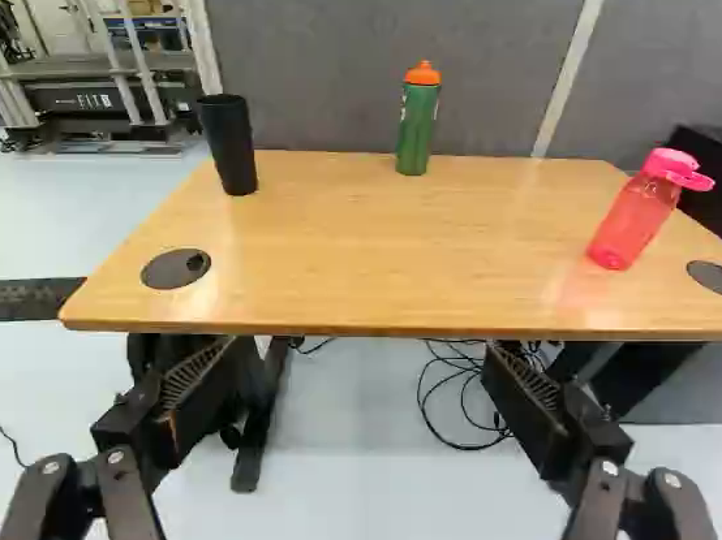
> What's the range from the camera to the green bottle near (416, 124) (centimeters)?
about 64.2 centimeters
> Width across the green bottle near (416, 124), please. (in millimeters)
about 70 millimeters
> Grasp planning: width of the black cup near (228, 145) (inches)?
about 3.0 inches
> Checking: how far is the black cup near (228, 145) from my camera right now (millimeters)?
about 537 millimeters
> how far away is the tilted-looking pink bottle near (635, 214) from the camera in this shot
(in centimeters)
about 40.8 centimeters
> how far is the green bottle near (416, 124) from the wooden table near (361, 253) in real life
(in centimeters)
about 34.0 centimeters
